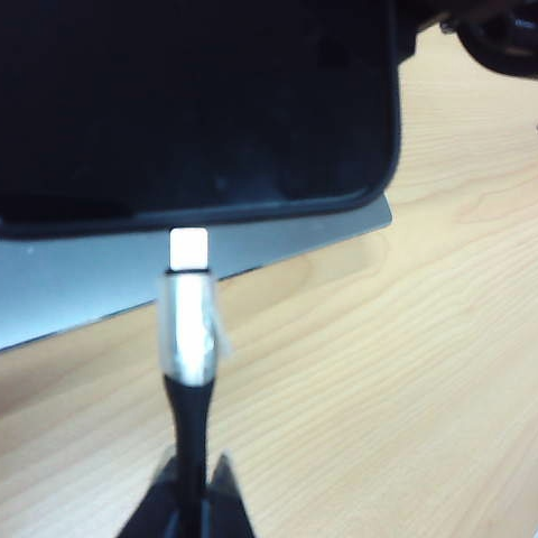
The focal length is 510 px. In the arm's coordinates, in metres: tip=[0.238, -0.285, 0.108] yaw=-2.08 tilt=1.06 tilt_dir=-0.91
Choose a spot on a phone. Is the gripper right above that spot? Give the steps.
Phone: pixel (147, 101)
Going straight down, the gripper lands at: (63, 482)
Gap right in the picture ≈ -0.031 m (measured in the arm's xy plane; from this camera angle, the point appears right of the landing spot)
Gap up in the picture ≈ 0.049 m
Picture right, in the arm's axes = (cos(yaw), sin(yaw)) = (cos(-2.08), sin(-2.08)) = (-0.487, -0.873)
Picture up, in the arm's axes = (-sin(yaw), cos(yaw)) = (0.873, -0.487)
Move = gap right * picture right + gap up * picture up = -0.031 * (-0.487, -0.873) + 0.049 * (0.873, -0.487) = (0.058, 0.003) m
New position = tip + move = (0.238, -0.285) + (0.058, 0.003) = (0.296, -0.282) m
Length of the move = sqrt(0.058^2 + 0.003^2) = 0.058 m
Lined up (within 0.02 m)? 0.058 >= 0.02, so no
